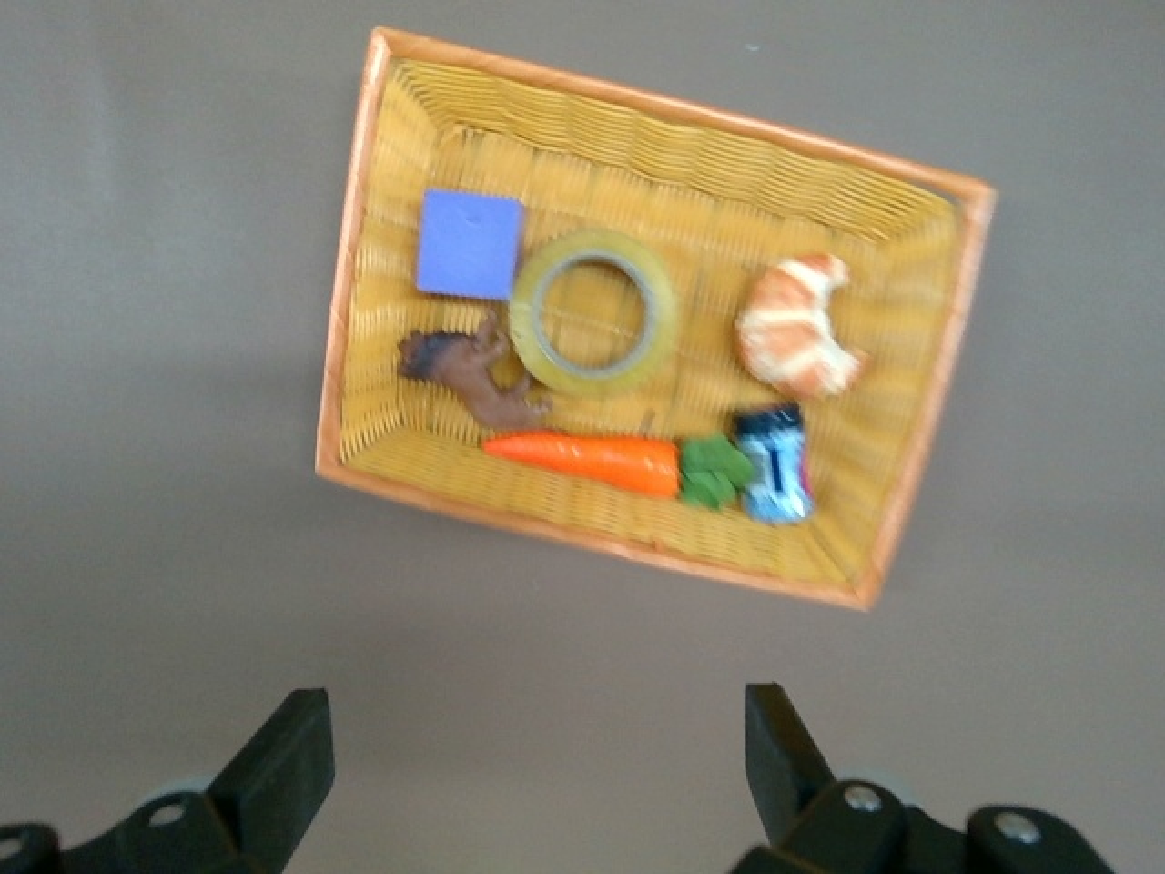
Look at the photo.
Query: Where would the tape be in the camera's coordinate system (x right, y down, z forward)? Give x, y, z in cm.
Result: (-0.1, -12.8, 46.8)
